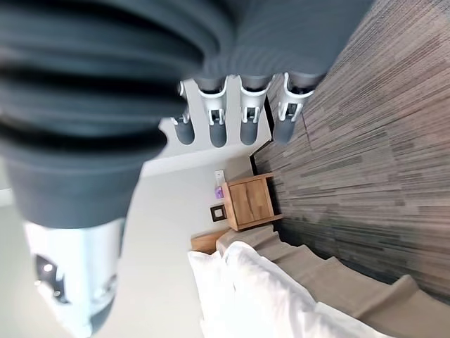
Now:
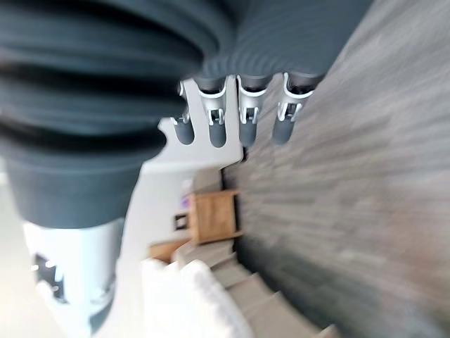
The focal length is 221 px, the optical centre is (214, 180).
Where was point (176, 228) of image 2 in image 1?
[213, 220]
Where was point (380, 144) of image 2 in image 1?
[429, 71]
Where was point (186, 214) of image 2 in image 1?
[222, 204]
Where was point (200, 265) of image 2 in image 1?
[241, 245]
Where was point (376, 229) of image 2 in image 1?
[441, 171]
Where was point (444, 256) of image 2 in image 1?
out of view
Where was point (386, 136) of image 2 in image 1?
[435, 59]
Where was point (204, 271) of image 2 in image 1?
[246, 249]
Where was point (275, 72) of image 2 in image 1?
on the gripper
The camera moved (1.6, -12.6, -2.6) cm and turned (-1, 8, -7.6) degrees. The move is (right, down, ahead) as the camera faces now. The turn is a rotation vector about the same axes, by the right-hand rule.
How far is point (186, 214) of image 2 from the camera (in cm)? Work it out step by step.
In image 1: (222, 204)
Lens distortion: small
With the camera's turn undone = (222, 204) rotated by (1, -8, 7.6) degrees = (188, 199)
Shift in y = 199 − 214 = -15 px
Pixels from centre = 199 − 180 = 19 px
Depth = (focal length × move down − pixels from centre × move ahead) ÷ shift = (221 × (-12.6) − 19 × (-2.6)) ÷ (-15) = (-2784.6 − (-49.4)) ÷ (-15) = -2735.2 ÷ (-15) = 182.3 cm
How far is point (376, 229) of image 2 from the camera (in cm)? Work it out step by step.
In image 1: (441, 171)
Lens distortion: small
With the camera's turn undone = (441, 171) rotated by (1, -8, 7.6) degrees = (385, 193)
Shift in y = 193 − 229 = -36 px
Pixels from centre = 193 − 180 = 13 px
Depth = (focal length × move down − pixels from centre × move ahead) ÷ shift = (221 × (-12.6) − 13 × (-2.6)) ÷ (-36) = (-2784.6 − (-33.8)) ÷ (-36) = -2750.8 ÷ (-36) = 76.4 cm
